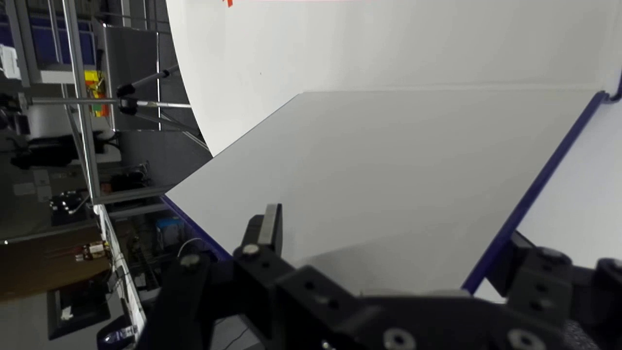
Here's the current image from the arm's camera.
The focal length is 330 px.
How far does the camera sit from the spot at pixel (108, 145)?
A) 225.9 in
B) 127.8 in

A

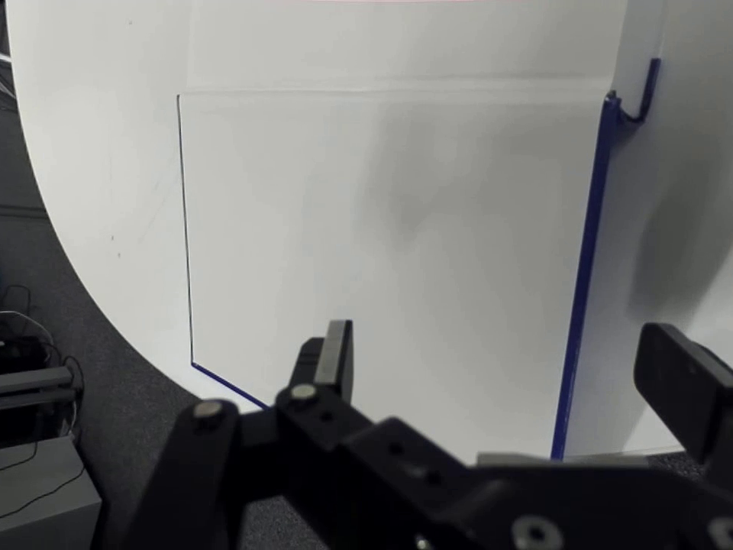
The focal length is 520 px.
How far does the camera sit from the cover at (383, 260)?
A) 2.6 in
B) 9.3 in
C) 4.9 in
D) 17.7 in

B

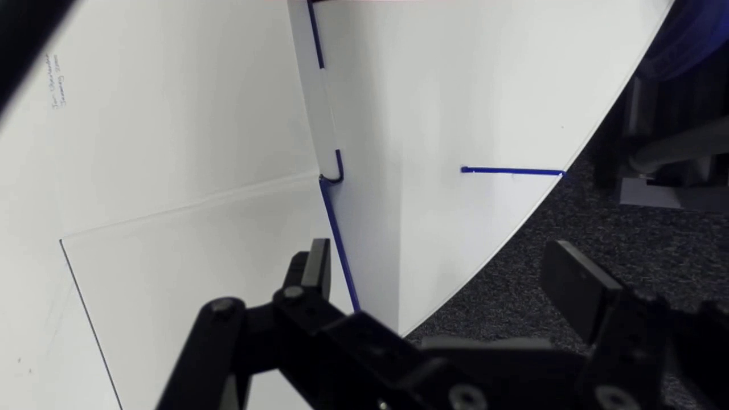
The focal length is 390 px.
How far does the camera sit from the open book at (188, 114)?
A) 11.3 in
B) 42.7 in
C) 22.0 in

A

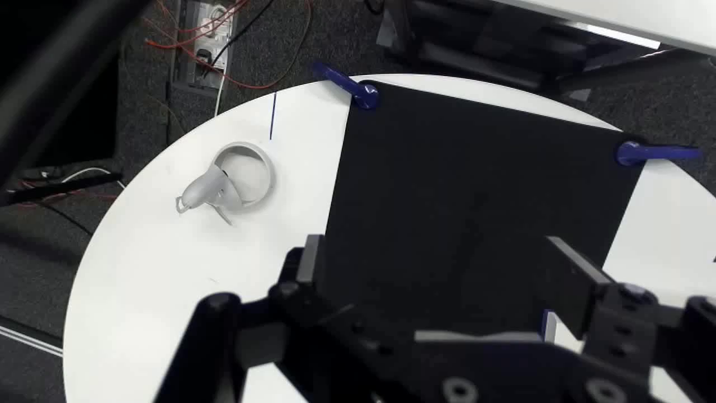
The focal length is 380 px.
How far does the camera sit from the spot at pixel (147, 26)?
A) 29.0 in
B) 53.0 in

B

